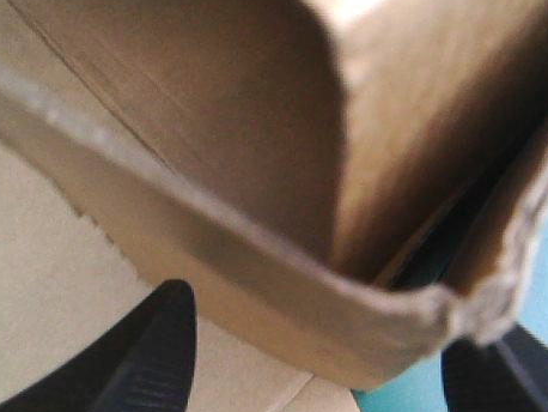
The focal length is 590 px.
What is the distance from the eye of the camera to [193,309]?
0.121 m

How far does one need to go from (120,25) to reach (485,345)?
0.771 feet

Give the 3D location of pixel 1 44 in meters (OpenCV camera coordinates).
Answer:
(-0.125, -0.075, 0.281)

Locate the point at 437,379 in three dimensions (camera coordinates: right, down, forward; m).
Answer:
(0.060, 0.064, 0.220)

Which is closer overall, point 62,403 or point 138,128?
point 62,403

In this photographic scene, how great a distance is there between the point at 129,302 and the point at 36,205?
0.059 metres

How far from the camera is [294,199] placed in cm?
24.4

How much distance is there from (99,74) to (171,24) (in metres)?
0.040

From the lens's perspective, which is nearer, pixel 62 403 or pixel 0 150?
pixel 62 403

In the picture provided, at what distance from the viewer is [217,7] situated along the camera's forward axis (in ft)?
0.899

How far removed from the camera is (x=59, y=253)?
0.248 metres

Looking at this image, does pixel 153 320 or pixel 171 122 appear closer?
pixel 153 320

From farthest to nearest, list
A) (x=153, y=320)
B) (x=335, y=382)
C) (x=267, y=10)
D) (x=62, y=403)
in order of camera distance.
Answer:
(x=267, y=10) → (x=335, y=382) → (x=153, y=320) → (x=62, y=403)

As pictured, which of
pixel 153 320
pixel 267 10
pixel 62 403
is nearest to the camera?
pixel 62 403

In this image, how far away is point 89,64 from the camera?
27.3 centimetres

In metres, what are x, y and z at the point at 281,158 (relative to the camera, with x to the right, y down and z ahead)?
(0.003, -0.020, 0.250)

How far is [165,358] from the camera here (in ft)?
0.339

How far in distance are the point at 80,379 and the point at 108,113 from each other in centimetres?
19.6

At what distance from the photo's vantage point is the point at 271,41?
266 mm

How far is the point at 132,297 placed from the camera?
9.46 inches

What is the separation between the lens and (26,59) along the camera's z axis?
277 millimetres

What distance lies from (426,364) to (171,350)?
14.1 cm
